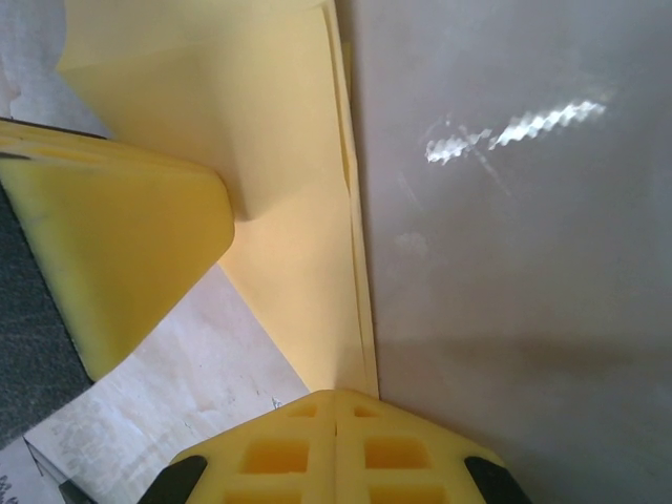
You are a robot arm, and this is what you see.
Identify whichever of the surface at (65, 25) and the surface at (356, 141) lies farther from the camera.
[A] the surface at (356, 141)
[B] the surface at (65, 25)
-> B
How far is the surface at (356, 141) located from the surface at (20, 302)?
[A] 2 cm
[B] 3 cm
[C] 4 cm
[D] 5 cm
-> D
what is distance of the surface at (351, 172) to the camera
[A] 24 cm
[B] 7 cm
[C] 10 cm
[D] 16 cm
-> B
